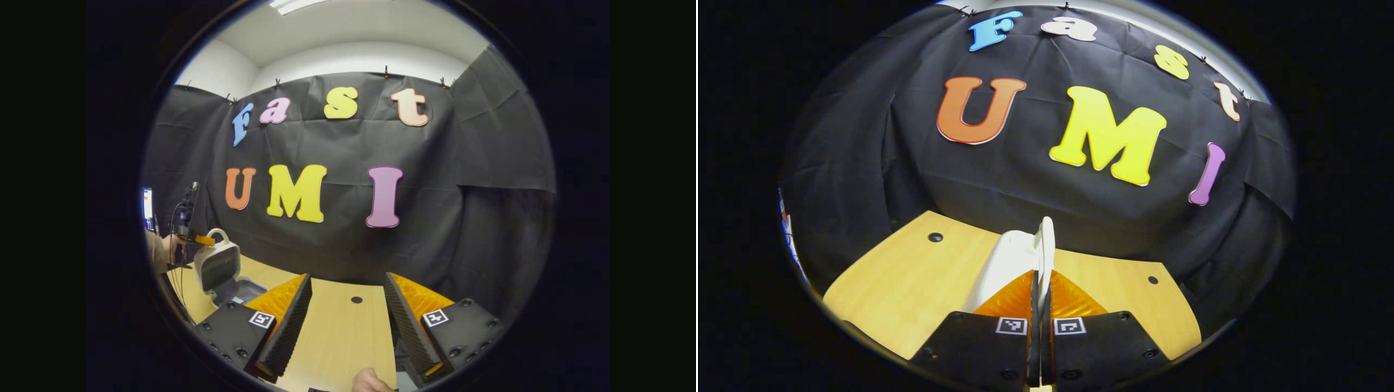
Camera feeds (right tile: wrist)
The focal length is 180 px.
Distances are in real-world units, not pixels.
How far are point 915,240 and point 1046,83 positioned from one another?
71.4 centimetres

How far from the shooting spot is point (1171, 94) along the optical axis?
1.285 feet

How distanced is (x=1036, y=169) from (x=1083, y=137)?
18.5 cm

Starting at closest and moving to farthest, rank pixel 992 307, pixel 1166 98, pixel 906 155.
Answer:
pixel 992 307, pixel 1166 98, pixel 906 155

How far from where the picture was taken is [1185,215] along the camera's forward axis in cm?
56.6

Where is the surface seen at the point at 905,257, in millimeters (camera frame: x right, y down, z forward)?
(-402, 189, 350)

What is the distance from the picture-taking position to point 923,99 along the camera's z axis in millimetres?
442

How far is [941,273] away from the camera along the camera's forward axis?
0.368 meters

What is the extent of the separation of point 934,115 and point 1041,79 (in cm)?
41.6

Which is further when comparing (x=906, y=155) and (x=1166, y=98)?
(x=906, y=155)

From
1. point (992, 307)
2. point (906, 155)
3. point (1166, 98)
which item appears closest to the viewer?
point (992, 307)

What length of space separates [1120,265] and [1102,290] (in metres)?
0.189

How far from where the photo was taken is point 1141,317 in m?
0.363

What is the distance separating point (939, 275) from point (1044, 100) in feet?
2.131

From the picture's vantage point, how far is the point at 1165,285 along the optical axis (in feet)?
1.740

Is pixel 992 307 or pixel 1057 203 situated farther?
pixel 1057 203

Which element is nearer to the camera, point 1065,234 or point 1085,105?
point 1085,105

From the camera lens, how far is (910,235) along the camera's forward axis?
449 mm

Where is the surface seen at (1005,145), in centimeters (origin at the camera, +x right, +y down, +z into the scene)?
(-12.9, -19.7, 52.9)

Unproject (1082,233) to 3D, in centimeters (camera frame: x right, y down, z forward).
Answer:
(13.6, 14.2, 62.1)

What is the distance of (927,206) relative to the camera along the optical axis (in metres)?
0.623

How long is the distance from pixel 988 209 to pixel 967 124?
35.1cm

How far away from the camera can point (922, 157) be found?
53.7 centimetres
